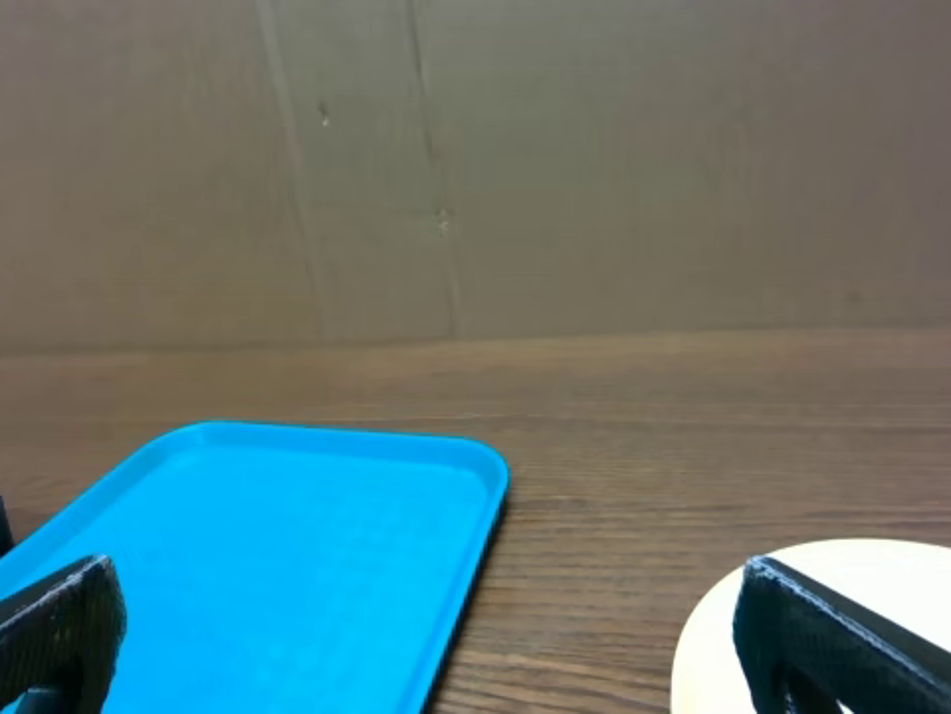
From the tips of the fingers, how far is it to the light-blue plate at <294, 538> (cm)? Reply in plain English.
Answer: About 32.6 cm straight-line.
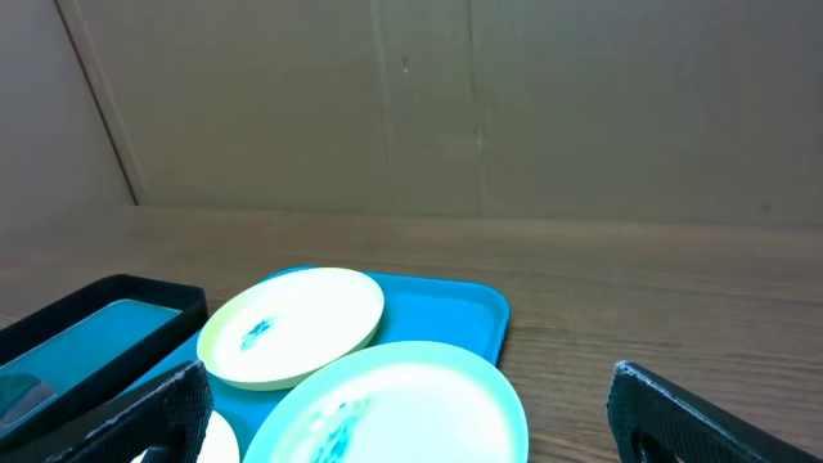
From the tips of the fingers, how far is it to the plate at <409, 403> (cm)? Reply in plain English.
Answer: About 24.2 cm straight-line.
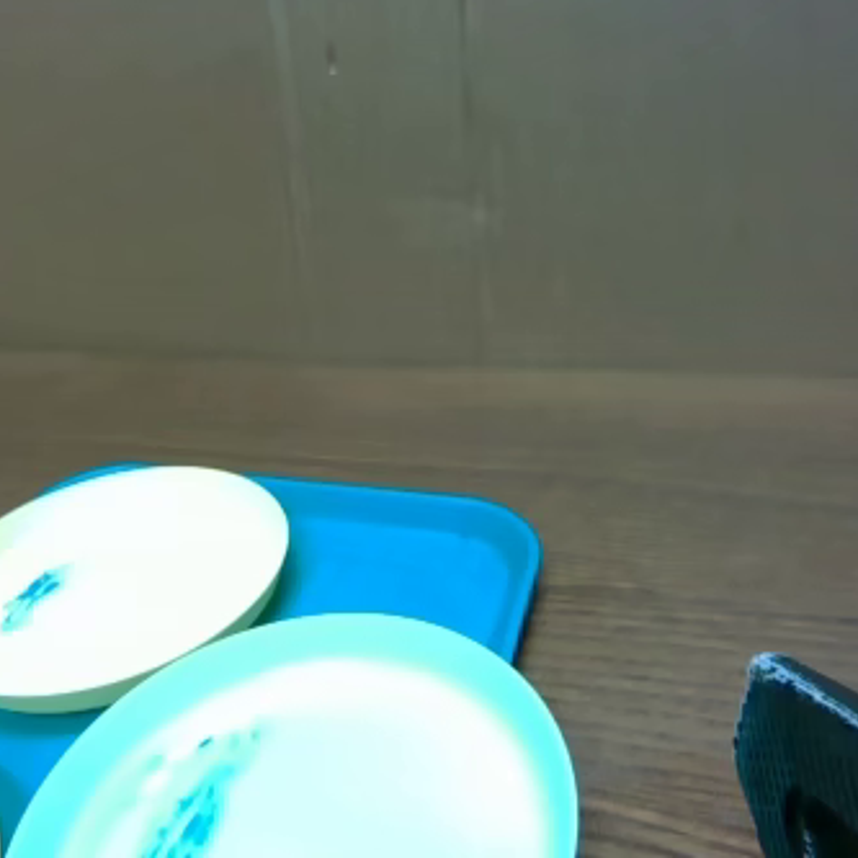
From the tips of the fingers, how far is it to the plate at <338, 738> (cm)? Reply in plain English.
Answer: About 24.2 cm straight-line.
